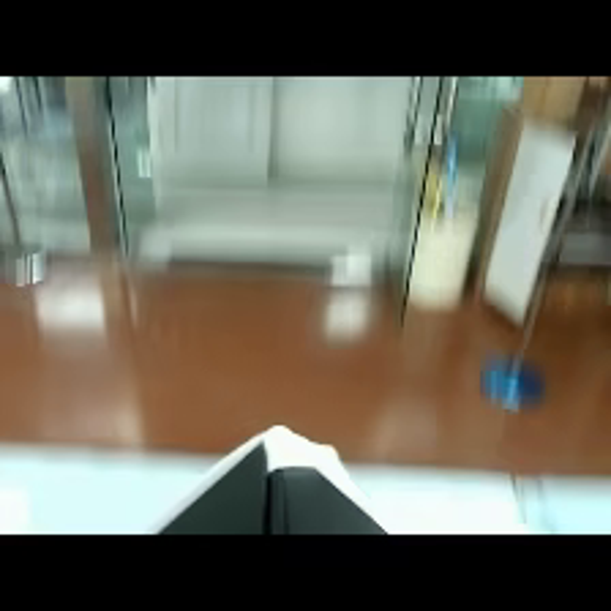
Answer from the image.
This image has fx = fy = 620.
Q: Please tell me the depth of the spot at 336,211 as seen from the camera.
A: About 1459 mm
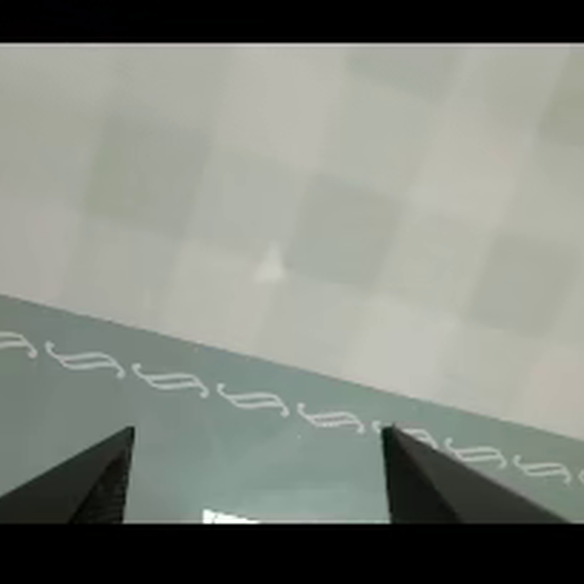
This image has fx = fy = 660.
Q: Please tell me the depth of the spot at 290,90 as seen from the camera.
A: About 251 mm
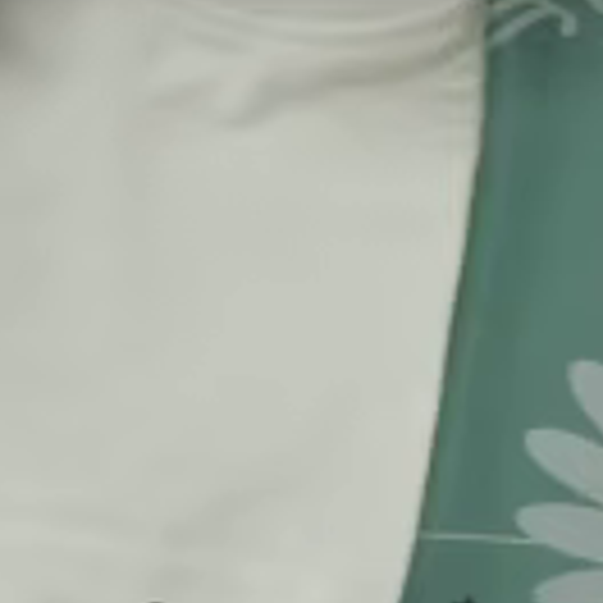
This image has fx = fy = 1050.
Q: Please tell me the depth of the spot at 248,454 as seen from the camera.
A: About 275 mm
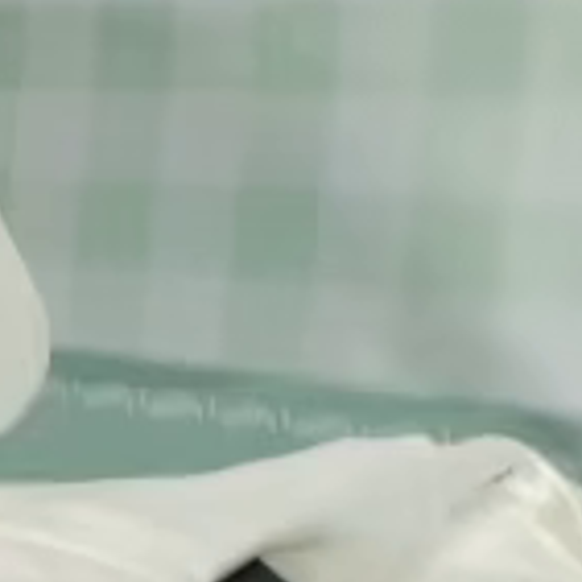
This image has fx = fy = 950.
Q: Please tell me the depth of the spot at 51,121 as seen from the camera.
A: About 464 mm
